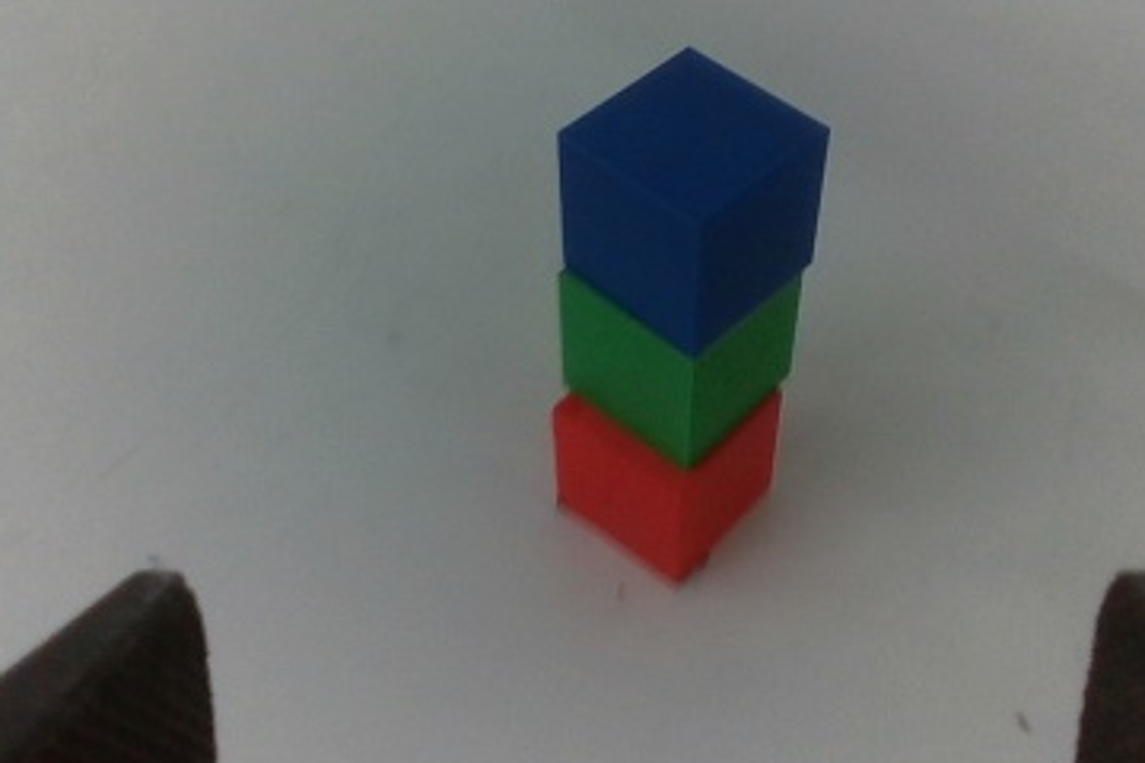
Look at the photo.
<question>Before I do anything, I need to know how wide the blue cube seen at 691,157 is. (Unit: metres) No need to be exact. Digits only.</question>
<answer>0.07</answer>
